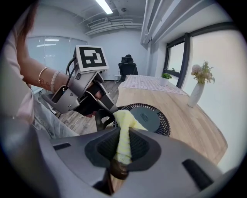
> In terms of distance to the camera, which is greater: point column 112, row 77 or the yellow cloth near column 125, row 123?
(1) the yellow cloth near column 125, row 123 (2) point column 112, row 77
2
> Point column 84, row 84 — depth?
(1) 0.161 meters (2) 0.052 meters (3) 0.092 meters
3
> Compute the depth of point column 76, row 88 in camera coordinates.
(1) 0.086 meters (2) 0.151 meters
1
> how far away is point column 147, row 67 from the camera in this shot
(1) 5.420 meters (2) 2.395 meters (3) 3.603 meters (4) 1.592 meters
2
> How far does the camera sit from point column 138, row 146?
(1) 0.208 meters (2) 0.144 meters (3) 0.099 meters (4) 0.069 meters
4
